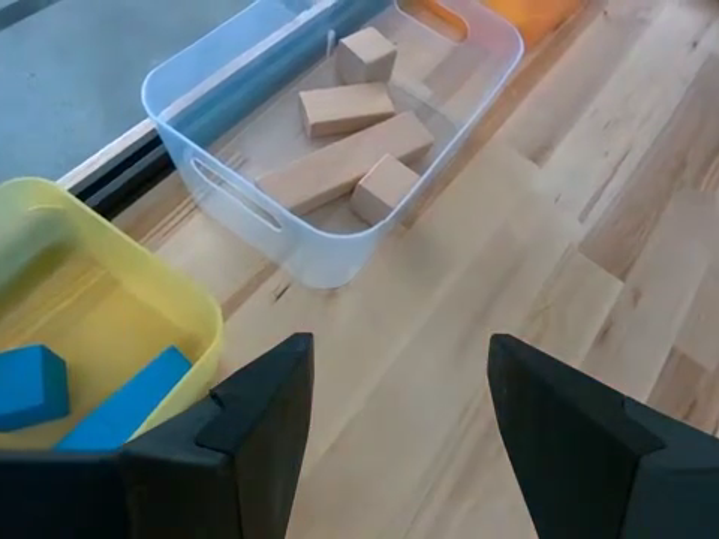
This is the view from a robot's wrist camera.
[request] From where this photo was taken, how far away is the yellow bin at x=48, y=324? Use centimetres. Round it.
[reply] 26
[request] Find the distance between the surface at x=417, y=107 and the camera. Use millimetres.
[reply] 358
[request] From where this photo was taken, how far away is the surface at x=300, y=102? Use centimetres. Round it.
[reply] 33
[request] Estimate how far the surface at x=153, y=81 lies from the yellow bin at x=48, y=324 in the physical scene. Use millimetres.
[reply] 138
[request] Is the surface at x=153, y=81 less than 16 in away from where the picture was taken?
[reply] yes
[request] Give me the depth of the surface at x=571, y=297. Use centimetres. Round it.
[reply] 31
